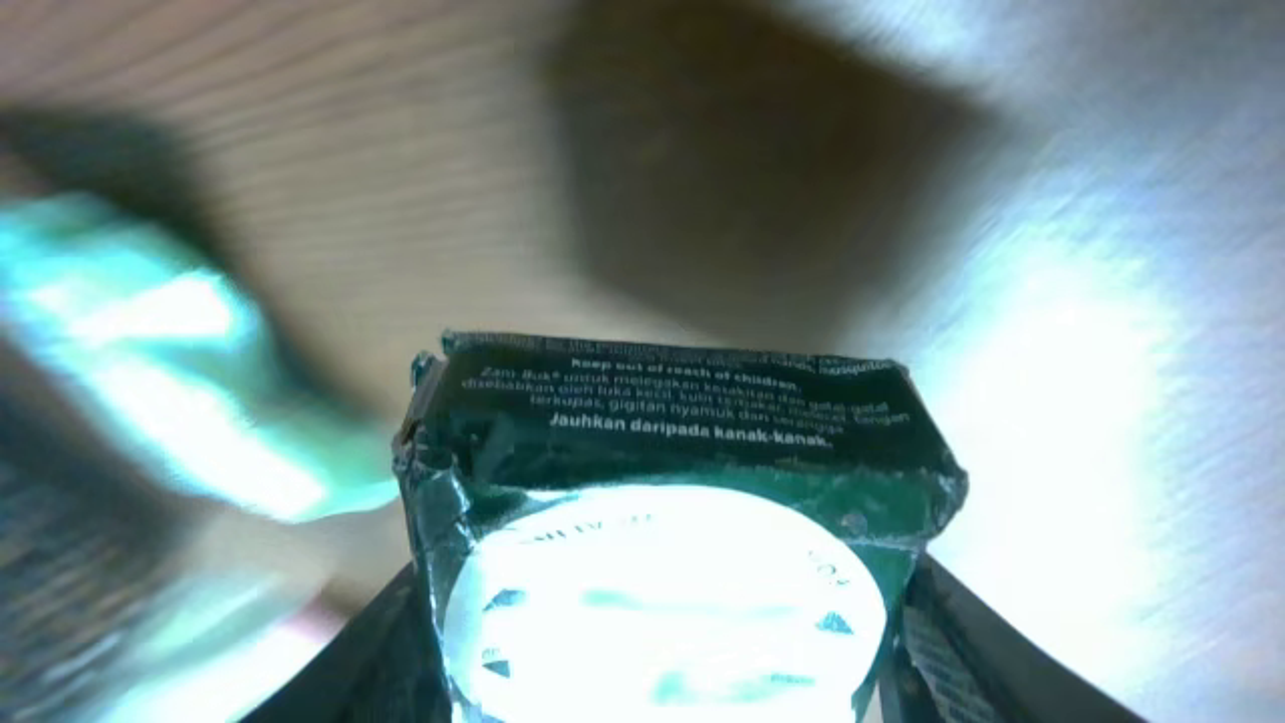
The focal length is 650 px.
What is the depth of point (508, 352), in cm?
7.5
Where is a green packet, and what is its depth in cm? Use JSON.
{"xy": [679, 503], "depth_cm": 6.3}
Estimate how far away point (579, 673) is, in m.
0.075
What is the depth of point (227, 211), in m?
0.159
